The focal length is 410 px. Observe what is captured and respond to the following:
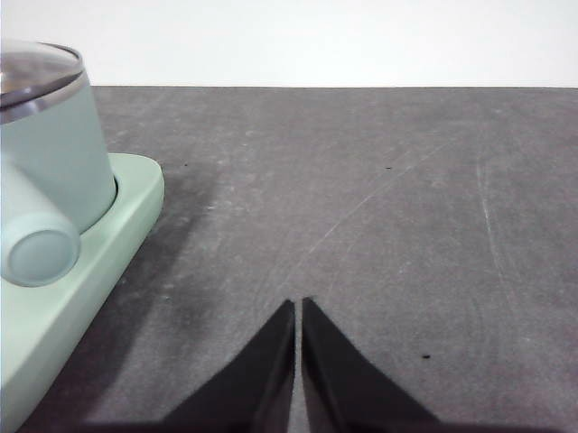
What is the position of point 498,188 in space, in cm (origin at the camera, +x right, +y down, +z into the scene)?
(20.2, -2.6, 40.8)

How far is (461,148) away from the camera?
48.8 cm

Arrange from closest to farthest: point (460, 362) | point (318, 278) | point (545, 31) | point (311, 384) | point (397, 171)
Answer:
1. point (311, 384)
2. point (460, 362)
3. point (318, 278)
4. point (397, 171)
5. point (545, 31)

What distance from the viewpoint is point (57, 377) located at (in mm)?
236

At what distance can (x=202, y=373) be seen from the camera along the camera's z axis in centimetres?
23.8

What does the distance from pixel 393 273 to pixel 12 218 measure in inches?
9.48

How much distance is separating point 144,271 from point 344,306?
0.505 ft

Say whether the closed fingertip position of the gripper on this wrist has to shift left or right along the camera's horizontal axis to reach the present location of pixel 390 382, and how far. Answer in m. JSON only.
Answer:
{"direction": "right", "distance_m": 0.017}

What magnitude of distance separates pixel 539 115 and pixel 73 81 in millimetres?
582

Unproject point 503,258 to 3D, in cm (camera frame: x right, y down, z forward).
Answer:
(16.3, 3.4, 32.1)

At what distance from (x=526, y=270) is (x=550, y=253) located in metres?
0.035

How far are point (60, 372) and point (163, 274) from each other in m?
0.092

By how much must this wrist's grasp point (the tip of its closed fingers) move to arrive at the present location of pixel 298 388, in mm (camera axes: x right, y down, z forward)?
(0, 68, 106)

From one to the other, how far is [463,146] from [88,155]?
1.338 ft

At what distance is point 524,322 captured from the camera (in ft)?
0.878

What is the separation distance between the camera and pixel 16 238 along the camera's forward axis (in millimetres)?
151

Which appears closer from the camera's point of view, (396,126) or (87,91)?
(87,91)

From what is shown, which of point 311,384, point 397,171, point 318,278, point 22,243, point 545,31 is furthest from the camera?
point 545,31

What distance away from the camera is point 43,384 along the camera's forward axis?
19.9 centimetres

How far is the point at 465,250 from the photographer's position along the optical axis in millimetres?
329

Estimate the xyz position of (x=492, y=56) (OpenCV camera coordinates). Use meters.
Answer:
(0.313, -0.254, 0.653)

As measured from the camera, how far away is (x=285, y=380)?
0.324 ft

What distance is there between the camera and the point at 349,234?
1.144 ft

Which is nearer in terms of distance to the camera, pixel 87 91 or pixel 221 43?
pixel 87 91

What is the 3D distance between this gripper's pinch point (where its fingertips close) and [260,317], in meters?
0.157

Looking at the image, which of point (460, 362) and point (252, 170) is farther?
point (252, 170)

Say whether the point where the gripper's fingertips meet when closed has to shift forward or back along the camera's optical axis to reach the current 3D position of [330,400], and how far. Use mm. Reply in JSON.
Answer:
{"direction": "back", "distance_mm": 46}
